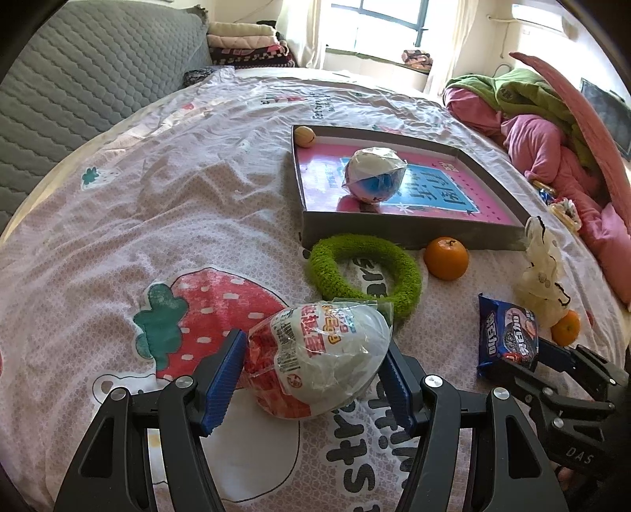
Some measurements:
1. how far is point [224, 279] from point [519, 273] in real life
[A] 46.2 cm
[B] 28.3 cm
[B] 28.3 cm
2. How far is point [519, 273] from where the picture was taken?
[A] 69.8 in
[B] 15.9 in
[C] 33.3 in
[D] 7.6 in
[D] 7.6 in
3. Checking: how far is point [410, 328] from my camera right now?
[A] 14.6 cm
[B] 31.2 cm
[A] 14.6 cm
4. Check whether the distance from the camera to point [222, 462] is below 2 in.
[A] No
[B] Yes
[A] No
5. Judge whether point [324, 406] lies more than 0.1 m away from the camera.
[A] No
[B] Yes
[A] No
